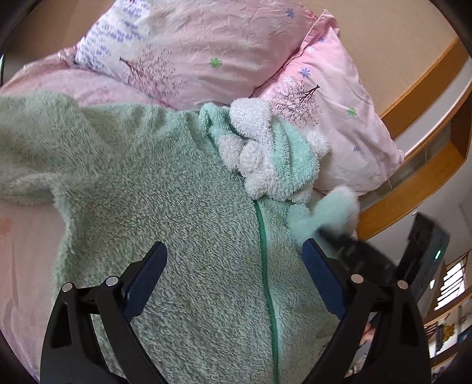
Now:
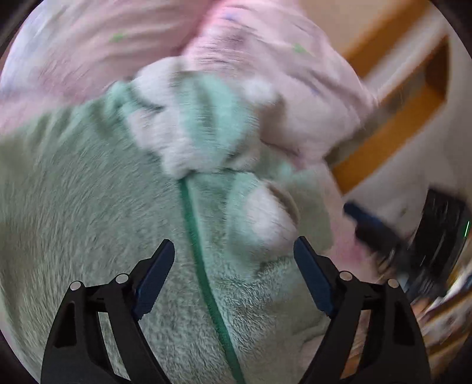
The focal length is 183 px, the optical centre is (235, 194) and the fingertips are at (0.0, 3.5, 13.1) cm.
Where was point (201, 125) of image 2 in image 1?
[285, 163]
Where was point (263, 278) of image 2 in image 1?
[303, 286]
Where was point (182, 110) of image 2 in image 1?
[272, 148]
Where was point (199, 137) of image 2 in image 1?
[283, 172]
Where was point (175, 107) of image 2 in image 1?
[266, 144]
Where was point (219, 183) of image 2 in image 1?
[280, 209]
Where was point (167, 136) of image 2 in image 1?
[256, 164]
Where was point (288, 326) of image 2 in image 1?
[315, 330]
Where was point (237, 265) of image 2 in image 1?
[289, 272]
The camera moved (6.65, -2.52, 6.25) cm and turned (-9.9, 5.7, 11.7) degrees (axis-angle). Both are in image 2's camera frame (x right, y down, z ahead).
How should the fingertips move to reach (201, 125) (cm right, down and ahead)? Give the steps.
Same point in image 1: (285, 163)
Lens distortion: too large to triangulate
Depth by eye ≈ 18.3 cm
Right of the camera ≈ -3.5 cm
Down from the camera ≈ -7.3 cm
Offset = (right, down, depth) − fingertips = (-3.5, -7.3, 18.3) − (0.0, 3.5, 13.1) = (-3.5, -10.8, 5.2) cm
Would closing now pinch that exact spot? no
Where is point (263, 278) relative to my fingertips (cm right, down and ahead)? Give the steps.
Same point in image 1: (303, 286)
Lens distortion: too large to triangulate
Depth by eye ≈ 19.8 cm
Right of the camera ≈ 3.4 cm
Down from the camera ≈ 10.0 cm
Offset = (right, down, depth) − fingertips = (3.4, 10.0, 19.8) − (0.0, 3.5, 13.1) = (3.4, 6.5, 6.7) cm
Would closing now pinch that exact spot? no
